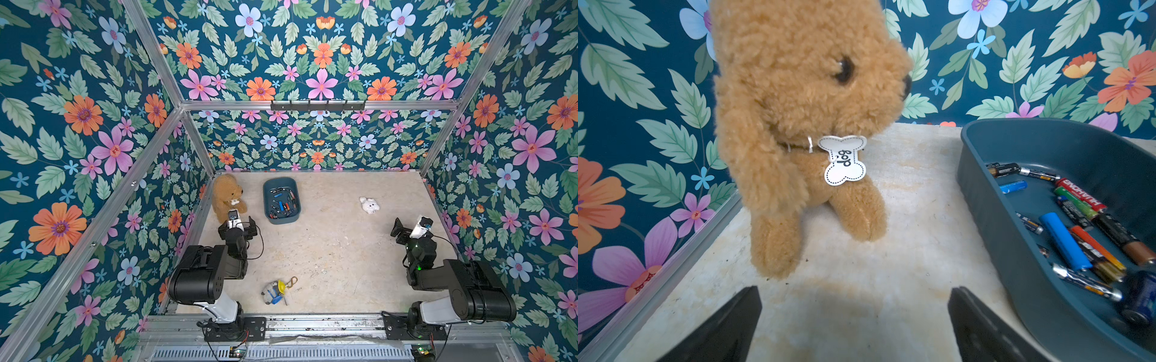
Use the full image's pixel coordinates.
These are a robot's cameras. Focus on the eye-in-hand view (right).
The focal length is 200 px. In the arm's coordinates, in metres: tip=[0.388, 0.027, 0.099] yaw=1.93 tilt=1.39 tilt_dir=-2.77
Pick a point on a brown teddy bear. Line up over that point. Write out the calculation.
Brown teddy bear: pixel (796, 94)
Spot straight below the gripper: (866, 356)
Gap right in the image ≈ -0.038 m
Gap up in the image ≈ 0.087 m
Image right, in the arm's axes = (cos(yaw), sin(yaw)) = (cos(1.93), sin(1.93)) = (-0.352, 0.936)
Image up, in the arm's axes = (-sin(yaw), cos(yaw)) = (-0.936, -0.352)
Move = gap right * image right + gap up * image up = -0.038 * (-0.352, 0.936) + 0.087 * (-0.936, -0.352) = (-0.068, -0.066) m
New position = tip + move = (0.388, 0.027) + (-0.068, -0.066) = (0.320, -0.039) m
Distance to move = sqrt((-0.068)^2 + (-0.066)^2) = 0.095 m
Lined up already (within 0.02 m)? 0.095 >= 0.02, so no
